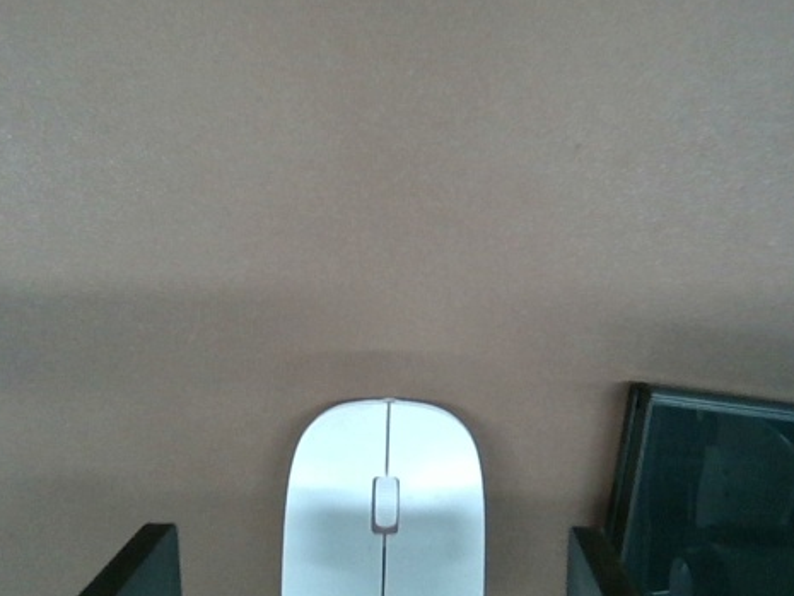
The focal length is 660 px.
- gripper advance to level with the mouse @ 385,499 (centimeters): 2
